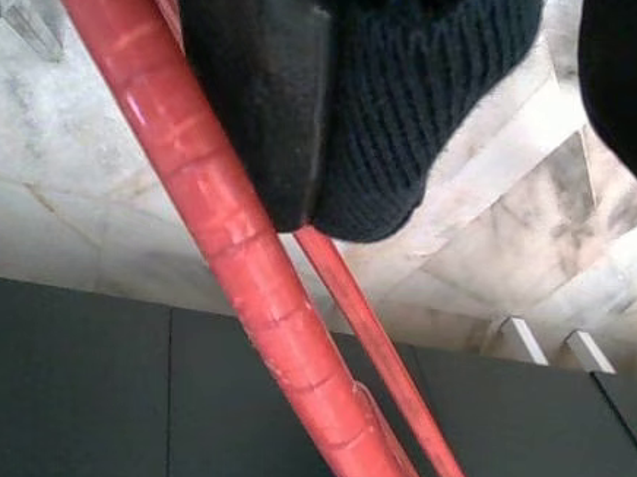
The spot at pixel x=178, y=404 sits 27.2 inches from the camera.
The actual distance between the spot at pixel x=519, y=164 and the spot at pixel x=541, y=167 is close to 1.6 inches.
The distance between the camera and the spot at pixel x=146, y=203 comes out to 36.7 inches.
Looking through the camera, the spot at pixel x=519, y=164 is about 39.1 inches away.
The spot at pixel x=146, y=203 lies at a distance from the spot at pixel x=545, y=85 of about 25.3 inches.
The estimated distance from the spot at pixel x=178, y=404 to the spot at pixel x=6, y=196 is 18.1 inches.
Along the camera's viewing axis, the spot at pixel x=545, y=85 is 35.9 inches out.
